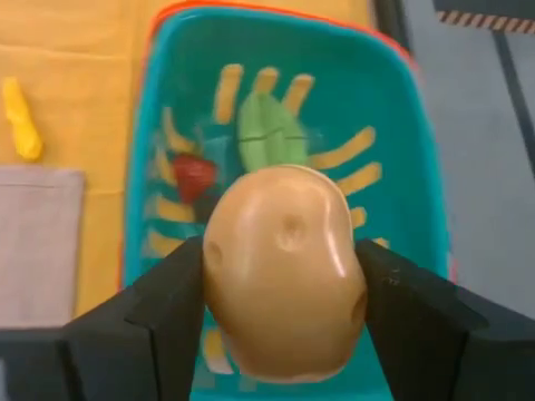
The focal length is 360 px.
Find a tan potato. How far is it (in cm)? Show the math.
Position in the image: (285, 267)
Edge pixels: (258, 170), (305, 380)
Apparent size = √((305 - 258)² + (380 - 170)²) = 215 px
Actual size ≈ 5.5 cm
Distance = focal length × actual size / apparent size = 360 × 5.5 / 215 = 9.2 cm
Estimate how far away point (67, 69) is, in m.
0.275
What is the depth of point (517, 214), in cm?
140.3
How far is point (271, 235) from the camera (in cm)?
8.9
